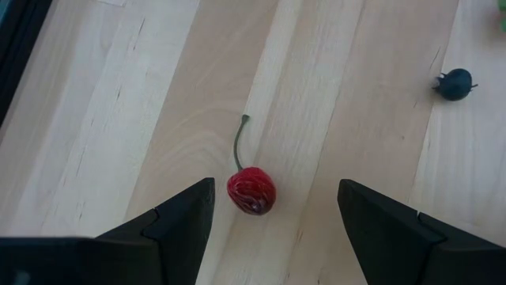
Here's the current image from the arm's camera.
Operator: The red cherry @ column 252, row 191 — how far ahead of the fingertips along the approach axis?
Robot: 0.7 cm
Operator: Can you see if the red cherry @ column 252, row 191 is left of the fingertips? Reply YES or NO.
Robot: YES
